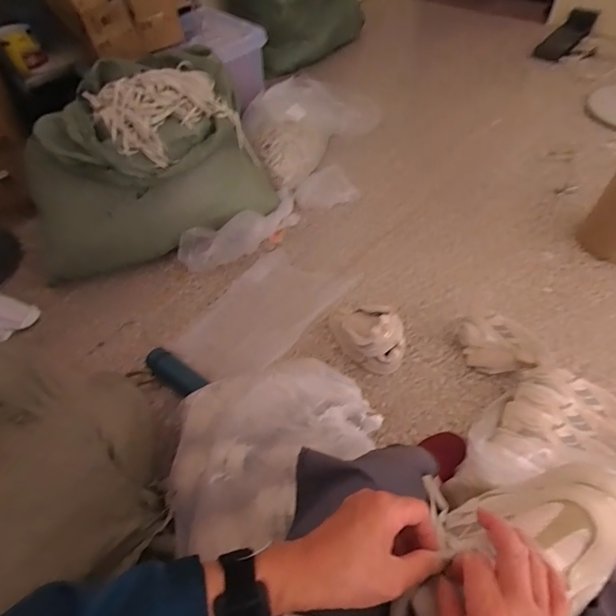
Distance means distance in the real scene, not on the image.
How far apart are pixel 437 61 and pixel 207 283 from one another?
64.86 inches

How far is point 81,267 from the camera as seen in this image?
111.7 cm

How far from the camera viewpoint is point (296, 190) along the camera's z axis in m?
1.281

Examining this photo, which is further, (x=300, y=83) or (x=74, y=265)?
(x=300, y=83)

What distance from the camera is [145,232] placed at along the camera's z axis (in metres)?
1.095

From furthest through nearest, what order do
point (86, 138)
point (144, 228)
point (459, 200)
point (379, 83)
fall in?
point (379, 83)
point (459, 200)
point (144, 228)
point (86, 138)

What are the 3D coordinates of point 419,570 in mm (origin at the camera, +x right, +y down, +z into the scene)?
(87, 204, 305)

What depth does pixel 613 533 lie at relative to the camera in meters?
0.335

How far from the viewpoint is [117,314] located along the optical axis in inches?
41.76

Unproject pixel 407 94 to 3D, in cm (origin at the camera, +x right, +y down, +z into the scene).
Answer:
(43.5, -92.9, 171.6)

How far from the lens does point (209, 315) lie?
1.067m

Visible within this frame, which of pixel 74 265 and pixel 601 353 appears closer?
pixel 601 353

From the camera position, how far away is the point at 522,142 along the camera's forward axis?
4.816 ft

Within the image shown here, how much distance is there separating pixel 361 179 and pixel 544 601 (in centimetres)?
122.0

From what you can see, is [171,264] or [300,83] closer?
[171,264]

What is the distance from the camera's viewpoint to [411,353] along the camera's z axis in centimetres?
98.9

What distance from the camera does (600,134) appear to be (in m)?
1.450

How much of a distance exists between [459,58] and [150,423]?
83.34 inches

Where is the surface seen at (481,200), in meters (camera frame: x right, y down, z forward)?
(0.570, -0.353, 1.294)

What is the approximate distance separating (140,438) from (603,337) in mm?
1067

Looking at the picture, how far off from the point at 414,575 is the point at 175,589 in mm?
175

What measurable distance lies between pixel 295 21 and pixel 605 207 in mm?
1413

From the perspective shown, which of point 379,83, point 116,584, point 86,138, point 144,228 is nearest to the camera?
point 116,584
